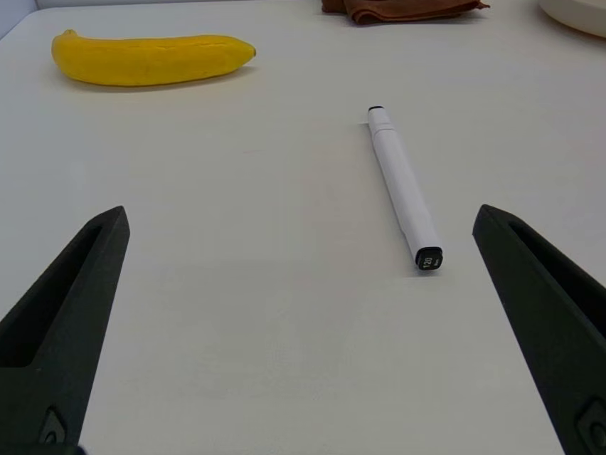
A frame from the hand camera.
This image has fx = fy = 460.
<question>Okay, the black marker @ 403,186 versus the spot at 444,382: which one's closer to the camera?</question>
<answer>The spot at 444,382.</answer>
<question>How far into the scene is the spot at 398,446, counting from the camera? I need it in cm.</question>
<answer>Around 16.8cm.</answer>
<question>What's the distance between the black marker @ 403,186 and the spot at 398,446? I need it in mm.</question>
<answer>Around 152mm.</answer>
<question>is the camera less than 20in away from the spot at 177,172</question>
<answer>Yep.</answer>
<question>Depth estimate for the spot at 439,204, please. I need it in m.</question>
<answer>Around 0.277m.</answer>
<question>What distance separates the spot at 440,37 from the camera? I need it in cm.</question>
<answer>Around 48.5cm.</answer>
